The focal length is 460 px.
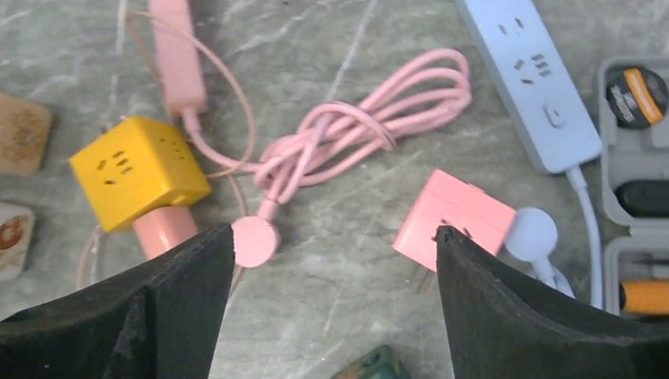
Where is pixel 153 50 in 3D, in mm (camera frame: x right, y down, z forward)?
(-150, -116, 381)

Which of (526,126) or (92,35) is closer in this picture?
(526,126)

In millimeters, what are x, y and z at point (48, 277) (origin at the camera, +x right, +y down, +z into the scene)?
(-232, 71, 378)

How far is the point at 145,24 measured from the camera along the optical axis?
15.10 inches

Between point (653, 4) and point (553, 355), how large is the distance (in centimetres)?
38.9

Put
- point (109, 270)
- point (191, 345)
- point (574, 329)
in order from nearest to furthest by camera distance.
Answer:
point (574, 329) → point (191, 345) → point (109, 270)

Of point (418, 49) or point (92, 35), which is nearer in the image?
point (418, 49)

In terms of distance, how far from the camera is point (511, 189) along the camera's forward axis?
34.2 cm

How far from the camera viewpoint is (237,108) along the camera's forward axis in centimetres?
37.0

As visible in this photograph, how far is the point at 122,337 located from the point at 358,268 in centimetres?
27.9

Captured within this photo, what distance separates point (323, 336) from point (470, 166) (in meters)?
0.17

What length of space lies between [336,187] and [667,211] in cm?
23.4

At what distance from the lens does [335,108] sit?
1.035 ft

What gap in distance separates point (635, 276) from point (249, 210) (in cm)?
28.7

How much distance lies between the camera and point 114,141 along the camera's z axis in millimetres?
310

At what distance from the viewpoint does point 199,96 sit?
13.12 inches

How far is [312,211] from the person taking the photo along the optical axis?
0.36 m

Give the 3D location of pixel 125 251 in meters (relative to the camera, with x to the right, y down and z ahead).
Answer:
(-0.167, 0.049, 0.372)

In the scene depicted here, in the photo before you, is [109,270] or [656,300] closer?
[656,300]

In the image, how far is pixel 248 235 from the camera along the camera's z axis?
12.83 inches

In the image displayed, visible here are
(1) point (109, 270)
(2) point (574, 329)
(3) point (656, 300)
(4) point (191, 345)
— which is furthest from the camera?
(1) point (109, 270)

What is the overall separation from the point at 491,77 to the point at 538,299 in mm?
298

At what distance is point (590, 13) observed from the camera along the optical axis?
34.3 centimetres
